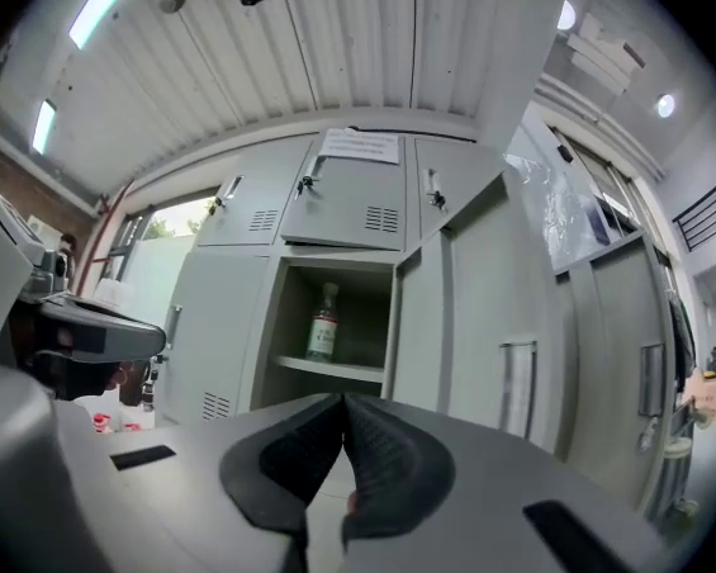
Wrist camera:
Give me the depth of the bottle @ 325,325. approximately 45.2 centimetres
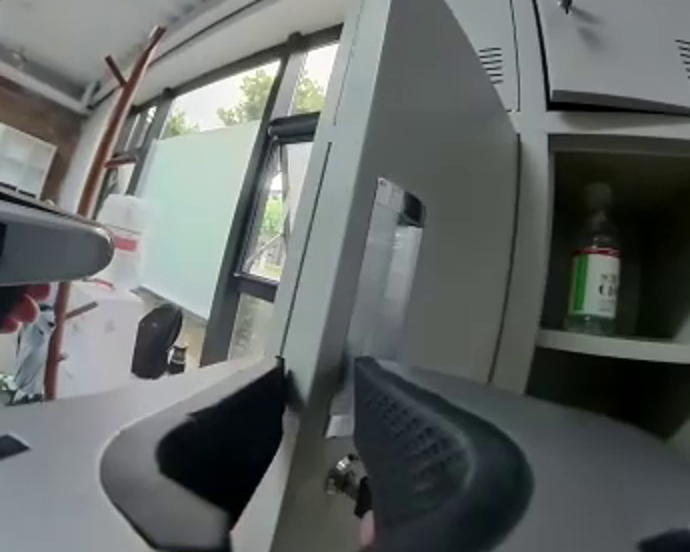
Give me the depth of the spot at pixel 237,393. approximately 8.5 centimetres
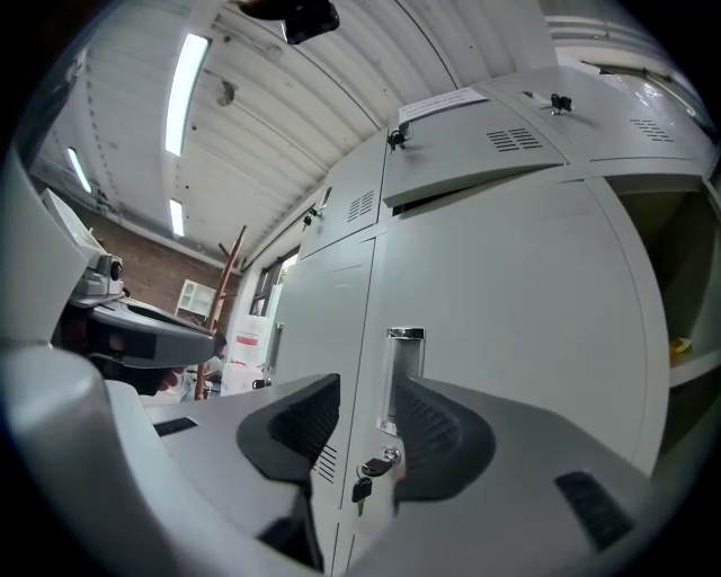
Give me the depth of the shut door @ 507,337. approximately 11.4 centimetres
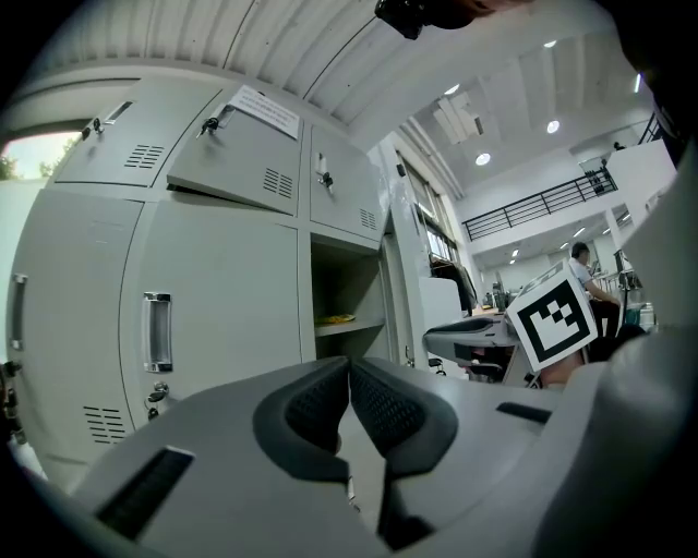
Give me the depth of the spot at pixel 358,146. approximately 137.3 centimetres
